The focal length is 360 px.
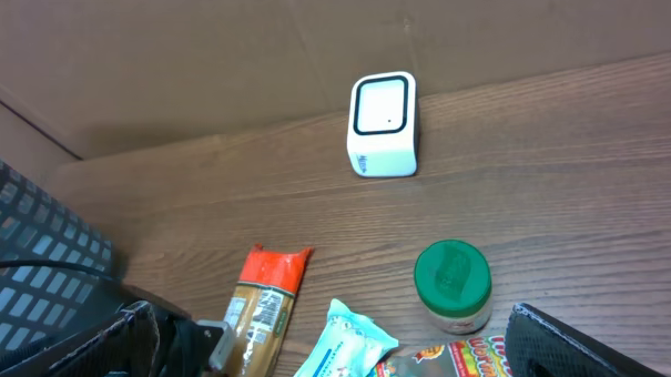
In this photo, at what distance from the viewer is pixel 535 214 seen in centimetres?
40.6

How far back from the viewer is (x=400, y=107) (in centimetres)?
46.7

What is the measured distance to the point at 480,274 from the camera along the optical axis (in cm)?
30.8

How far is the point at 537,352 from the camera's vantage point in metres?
0.08

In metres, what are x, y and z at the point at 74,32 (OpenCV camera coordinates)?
(-0.420, -0.251, 0.569)

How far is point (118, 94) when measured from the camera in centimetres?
67.0

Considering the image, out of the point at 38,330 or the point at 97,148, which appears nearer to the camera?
the point at 38,330

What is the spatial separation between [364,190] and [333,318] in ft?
0.63

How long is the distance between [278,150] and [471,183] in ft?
1.05

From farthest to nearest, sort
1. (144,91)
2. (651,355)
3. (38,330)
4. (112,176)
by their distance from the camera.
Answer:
(112,176)
(144,91)
(38,330)
(651,355)

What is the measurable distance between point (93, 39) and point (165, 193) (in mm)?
277

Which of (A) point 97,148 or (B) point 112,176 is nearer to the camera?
(B) point 112,176

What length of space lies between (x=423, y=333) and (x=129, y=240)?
517 mm

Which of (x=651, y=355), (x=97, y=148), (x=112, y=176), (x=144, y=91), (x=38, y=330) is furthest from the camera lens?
(x=97, y=148)

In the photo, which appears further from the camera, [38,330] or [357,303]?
[38,330]

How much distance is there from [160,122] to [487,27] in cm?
60.6

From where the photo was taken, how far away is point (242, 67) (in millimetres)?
577

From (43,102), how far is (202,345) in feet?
2.27

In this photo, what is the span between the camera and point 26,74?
2.173 feet

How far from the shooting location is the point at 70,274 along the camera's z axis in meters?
0.49

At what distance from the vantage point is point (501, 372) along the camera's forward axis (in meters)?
0.29

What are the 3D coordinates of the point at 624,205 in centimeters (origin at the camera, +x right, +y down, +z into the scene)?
(30.4, 1.8, 37.9)

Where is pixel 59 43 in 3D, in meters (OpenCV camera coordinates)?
(-0.464, -0.243, 0.593)
